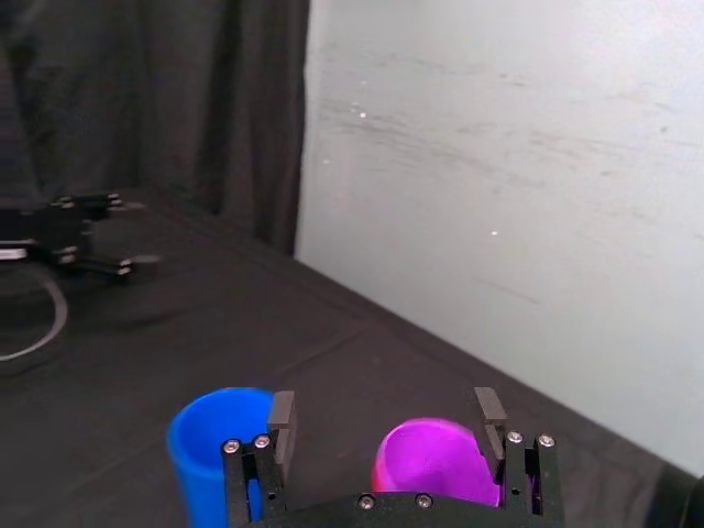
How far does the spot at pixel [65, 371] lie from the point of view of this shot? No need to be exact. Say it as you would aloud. Thirty-seven centimetres.
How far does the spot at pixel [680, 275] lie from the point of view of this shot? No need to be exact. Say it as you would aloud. Fifty-seven centimetres.
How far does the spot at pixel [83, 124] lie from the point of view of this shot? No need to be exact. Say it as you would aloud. Seventy-two centimetres.
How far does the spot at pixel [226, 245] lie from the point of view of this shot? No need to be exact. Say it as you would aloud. Sixty-four centimetres.
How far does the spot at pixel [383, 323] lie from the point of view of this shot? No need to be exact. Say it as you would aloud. Fifty-one centimetres.
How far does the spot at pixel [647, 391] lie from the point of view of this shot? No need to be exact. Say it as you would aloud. Sixty-three centimetres.
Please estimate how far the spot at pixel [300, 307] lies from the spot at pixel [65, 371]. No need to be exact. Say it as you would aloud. Twenty-four centimetres.
